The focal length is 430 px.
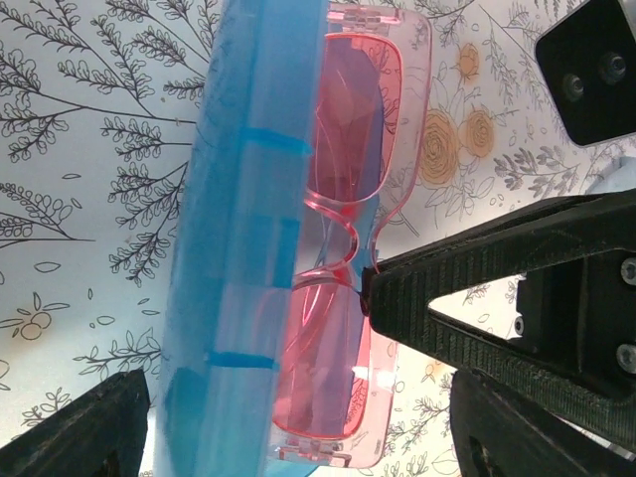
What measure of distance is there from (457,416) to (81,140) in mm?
125

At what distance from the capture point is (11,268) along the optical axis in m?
0.114

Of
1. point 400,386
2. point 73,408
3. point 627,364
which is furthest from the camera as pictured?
point 400,386

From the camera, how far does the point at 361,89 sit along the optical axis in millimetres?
128

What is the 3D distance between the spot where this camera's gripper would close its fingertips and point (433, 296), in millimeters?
47

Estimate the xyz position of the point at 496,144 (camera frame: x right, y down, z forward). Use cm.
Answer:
(10.4, -5.5, 25.9)

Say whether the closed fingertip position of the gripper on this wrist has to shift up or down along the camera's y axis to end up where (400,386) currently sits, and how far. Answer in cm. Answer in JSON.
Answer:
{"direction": "down", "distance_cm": 3.9}

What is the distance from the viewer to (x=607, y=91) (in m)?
0.140

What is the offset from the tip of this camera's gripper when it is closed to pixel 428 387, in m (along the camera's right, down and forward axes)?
(0.062, 0.044, 0.135)

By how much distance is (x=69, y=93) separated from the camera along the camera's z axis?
0.398 ft

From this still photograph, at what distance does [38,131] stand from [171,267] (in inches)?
2.23

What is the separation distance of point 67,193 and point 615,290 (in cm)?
15.3

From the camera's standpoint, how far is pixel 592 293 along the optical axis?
0.393 feet

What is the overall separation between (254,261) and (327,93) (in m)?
0.065

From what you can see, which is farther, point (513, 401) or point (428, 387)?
point (428, 387)

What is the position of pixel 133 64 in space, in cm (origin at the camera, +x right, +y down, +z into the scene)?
(-5.9, -5.5, 13.2)

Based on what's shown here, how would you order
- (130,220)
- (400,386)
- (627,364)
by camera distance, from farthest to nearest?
(400,386)
(130,220)
(627,364)

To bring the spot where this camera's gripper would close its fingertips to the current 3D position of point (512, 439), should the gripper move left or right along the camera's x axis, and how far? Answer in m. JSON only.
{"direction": "right", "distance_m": 0.035}

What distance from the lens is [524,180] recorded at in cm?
27.9

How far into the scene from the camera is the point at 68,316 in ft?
0.406

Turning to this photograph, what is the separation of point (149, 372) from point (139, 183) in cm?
6.2

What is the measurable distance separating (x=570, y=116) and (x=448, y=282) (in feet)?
0.283

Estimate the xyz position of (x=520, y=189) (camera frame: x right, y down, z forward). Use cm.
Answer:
(12.6, -3.1, 27.7)

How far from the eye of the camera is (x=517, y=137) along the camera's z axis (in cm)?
27.3

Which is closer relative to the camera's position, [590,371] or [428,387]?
[590,371]

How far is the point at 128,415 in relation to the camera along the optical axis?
3.27 inches

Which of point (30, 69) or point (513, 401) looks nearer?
point (513, 401)
